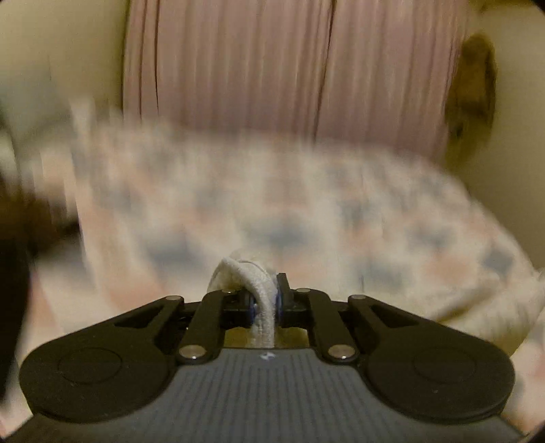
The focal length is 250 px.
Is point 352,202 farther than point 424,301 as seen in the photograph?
Yes

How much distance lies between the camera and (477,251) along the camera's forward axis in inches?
23.12

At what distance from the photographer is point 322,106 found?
165.7 centimetres

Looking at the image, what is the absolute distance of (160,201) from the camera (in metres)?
0.655

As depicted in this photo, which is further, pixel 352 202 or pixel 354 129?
pixel 354 129

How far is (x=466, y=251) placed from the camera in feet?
1.961

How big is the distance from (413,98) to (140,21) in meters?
2.109

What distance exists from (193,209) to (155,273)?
9.78 inches

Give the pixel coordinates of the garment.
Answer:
(263, 295)

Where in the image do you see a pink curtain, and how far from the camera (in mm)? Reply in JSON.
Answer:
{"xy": [238, 68], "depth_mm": 1523}

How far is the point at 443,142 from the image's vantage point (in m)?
1.705

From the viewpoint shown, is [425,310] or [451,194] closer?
[425,310]

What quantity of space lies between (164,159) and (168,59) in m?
1.147

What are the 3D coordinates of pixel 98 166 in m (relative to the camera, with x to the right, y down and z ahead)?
(-0.550, -0.168, 0.683)

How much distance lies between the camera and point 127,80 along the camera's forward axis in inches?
57.72

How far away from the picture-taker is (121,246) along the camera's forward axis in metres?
0.477

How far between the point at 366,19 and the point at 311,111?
83.5 cm

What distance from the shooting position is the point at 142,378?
0.151 feet

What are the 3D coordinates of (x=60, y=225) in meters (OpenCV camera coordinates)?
(-0.426, 0.015, 0.394)
